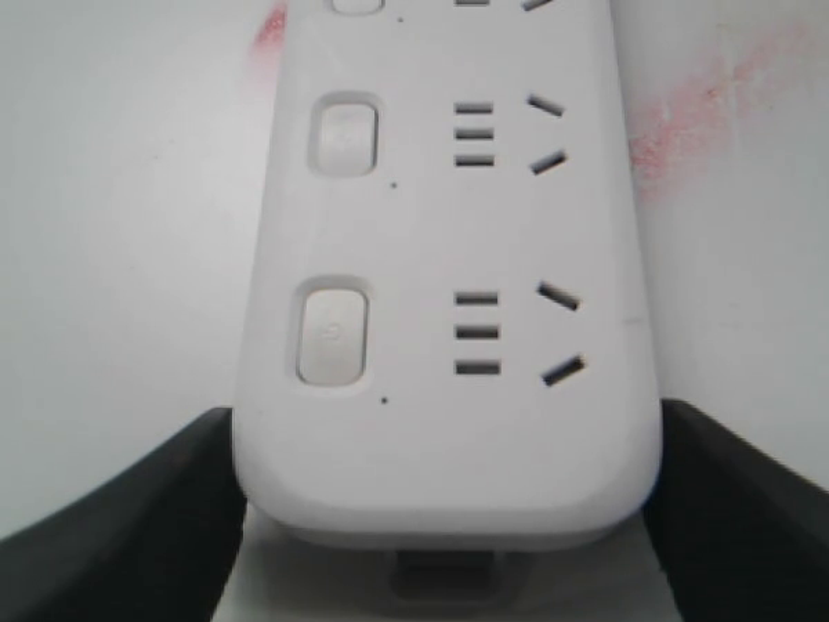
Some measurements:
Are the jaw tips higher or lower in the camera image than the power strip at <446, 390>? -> lower
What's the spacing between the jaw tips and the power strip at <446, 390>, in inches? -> 0.9
